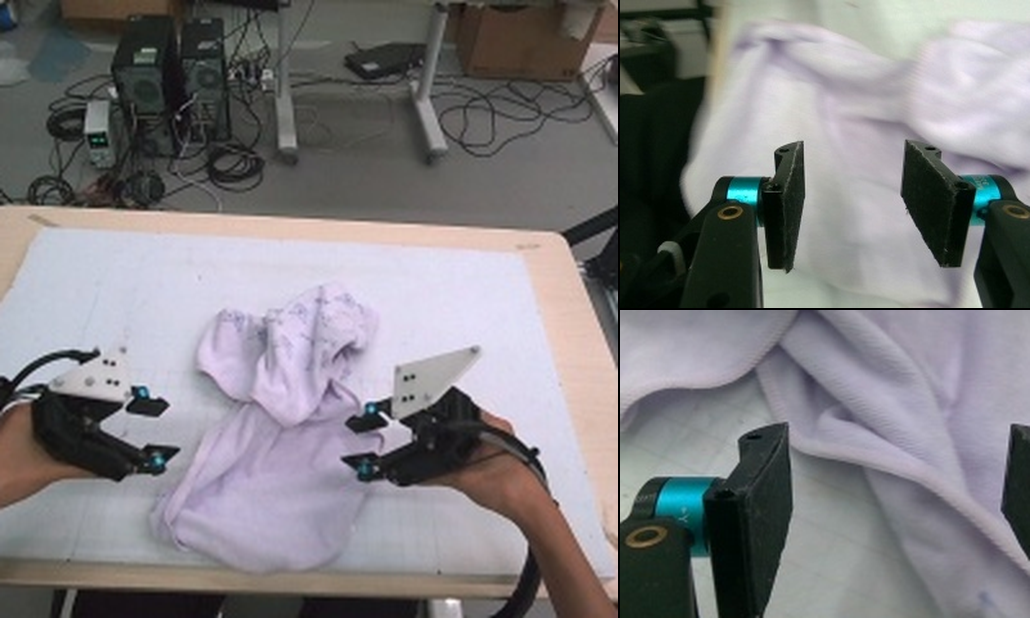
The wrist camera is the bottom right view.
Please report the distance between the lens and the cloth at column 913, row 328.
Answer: The cloth at column 913, row 328 sits about 228 mm away.
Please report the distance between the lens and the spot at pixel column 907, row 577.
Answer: The spot at pixel column 907, row 577 sits about 185 mm away.
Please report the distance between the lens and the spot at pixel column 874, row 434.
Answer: The spot at pixel column 874, row 434 sits about 196 mm away.
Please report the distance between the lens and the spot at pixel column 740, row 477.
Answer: The spot at pixel column 740, row 477 sits about 80 mm away.
